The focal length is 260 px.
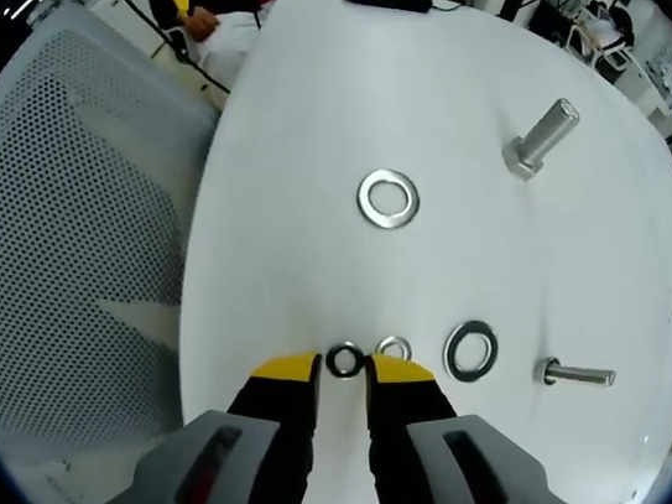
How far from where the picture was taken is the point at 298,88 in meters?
0.169

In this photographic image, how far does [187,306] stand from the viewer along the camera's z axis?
0.131 meters

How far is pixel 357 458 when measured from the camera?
11.1cm

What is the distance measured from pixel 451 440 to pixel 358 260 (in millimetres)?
100

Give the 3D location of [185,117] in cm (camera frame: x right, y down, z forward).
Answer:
(-10.5, -9.3, 14.3)

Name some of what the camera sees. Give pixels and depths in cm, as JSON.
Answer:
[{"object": "small washer", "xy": [345, 359], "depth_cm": 12.5}]

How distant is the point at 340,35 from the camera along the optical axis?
190 mm

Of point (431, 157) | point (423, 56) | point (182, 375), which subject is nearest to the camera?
point (182, 375)

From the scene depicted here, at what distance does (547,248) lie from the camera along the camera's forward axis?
139mm

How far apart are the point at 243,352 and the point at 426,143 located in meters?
0.169

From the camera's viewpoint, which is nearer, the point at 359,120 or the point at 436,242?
the point at 436,242

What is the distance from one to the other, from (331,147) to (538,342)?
185 millimetres

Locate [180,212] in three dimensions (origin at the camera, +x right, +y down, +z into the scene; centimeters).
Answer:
(-10.3, -2.5, 15.0)

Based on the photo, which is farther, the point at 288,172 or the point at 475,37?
the point at 475,37

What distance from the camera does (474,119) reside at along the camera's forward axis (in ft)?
0.538

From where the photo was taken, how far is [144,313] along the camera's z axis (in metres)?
0.126

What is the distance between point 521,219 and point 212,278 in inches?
7.79

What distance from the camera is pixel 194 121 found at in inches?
5.98
